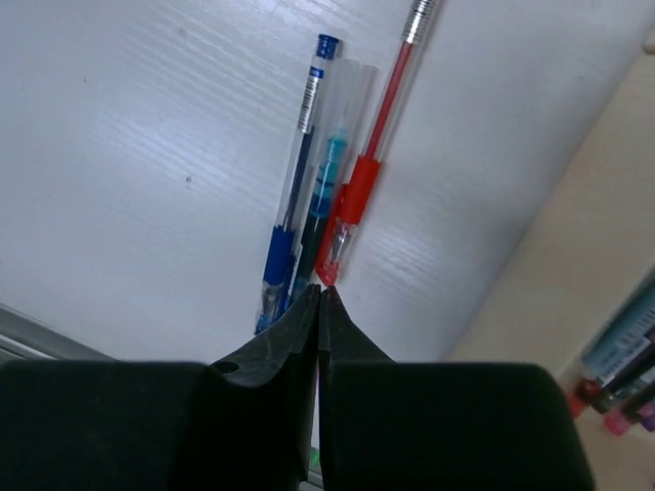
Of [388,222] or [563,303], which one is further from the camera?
[388,222]

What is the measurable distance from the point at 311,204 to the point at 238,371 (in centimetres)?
11.6

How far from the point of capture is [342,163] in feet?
0.564

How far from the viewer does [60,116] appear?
18.4 centimetres

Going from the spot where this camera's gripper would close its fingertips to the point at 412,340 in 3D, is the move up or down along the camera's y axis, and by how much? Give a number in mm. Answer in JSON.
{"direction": "down", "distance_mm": 32}

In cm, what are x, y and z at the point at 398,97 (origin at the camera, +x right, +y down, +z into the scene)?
(2.4, -5.7, 15.7)

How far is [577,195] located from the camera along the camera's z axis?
0.144 m

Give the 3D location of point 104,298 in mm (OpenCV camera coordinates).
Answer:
(-134, 32, 231)

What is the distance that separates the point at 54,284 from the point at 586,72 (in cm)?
28.4

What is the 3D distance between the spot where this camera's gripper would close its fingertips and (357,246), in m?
0.048

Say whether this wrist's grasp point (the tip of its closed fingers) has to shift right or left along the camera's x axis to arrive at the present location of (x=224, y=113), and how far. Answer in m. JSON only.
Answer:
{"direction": "left", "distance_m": 0.042}

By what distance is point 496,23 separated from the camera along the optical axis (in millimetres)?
143

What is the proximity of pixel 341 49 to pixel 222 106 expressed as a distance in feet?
0.183

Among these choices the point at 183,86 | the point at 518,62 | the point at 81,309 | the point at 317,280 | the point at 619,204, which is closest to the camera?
the point at 619,204

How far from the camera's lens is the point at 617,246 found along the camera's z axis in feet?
0.375

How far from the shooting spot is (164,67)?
0.168 metres

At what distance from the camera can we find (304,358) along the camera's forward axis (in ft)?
0.271

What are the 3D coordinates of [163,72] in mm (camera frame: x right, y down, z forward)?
(-73, -72, 169)

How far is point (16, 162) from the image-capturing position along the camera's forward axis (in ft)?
0.651

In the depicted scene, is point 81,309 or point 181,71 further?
point 81,309

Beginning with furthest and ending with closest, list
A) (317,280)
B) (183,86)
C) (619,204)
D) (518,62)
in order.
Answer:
(317,280)
(183,86)
(518,62)
(619,204)

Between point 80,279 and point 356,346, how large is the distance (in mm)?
204

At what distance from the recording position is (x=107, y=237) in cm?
21.1

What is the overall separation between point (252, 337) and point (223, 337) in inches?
0.69

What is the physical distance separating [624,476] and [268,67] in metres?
0.247

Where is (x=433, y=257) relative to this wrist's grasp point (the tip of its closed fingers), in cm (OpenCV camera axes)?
(5.1, -1.2, 3.9)
